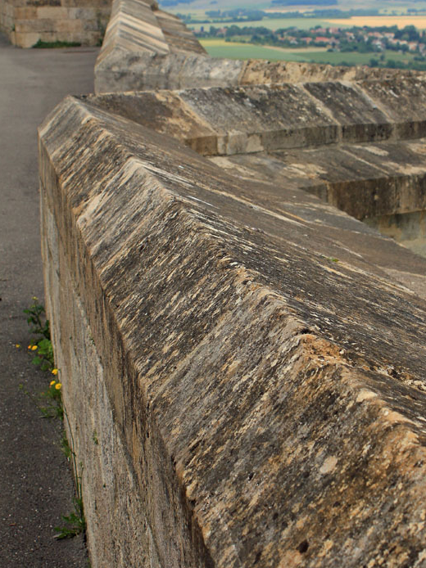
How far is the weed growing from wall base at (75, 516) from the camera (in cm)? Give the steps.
Edge pixels: (64, 434), (55, 540)
Actual size ≈ 38.7 cm
Size in the image = √((64 − 55)² + (540 − 434)²) = 106 px
Focal length ≈ 880 px
Depth = focal length × actual size / size in the image = 880 × 38.7 / 106 = 321.3 cm
